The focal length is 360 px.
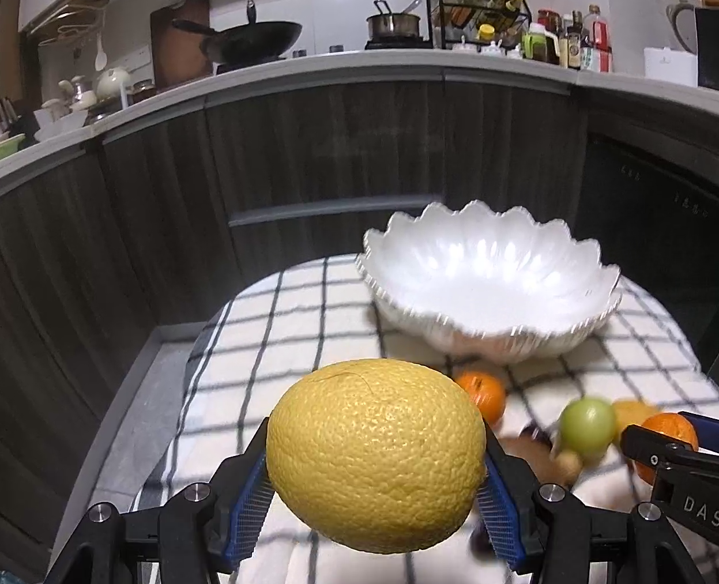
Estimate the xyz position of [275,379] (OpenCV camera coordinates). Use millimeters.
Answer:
(-79, 81, 318)

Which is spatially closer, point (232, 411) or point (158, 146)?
point (232, 411)

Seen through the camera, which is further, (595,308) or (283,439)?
(595,308)

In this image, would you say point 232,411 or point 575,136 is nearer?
point 232,411

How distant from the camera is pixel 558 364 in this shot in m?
0.30

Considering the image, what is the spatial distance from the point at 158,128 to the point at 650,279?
1.26m

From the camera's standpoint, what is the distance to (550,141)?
811 millimetres

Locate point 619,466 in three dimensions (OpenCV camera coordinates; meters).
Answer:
(0.204, 0.130, 0.196)

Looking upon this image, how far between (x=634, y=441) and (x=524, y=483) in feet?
0.43

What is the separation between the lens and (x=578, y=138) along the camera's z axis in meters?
0.79

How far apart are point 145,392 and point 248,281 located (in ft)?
1.65

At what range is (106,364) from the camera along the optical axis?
0.82 metres

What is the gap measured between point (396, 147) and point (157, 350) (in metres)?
1.03

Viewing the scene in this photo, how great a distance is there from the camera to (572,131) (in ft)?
2.59

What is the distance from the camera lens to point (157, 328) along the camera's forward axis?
113.0 centimetres

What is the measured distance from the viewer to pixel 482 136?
2.693ft

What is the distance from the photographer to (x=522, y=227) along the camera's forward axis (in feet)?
1.46

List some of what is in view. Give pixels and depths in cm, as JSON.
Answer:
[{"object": "large yellow grapefruit", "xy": [376, 455], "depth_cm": 6.8}, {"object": "cluttered counter", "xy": [378, 57], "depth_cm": 70.1}]
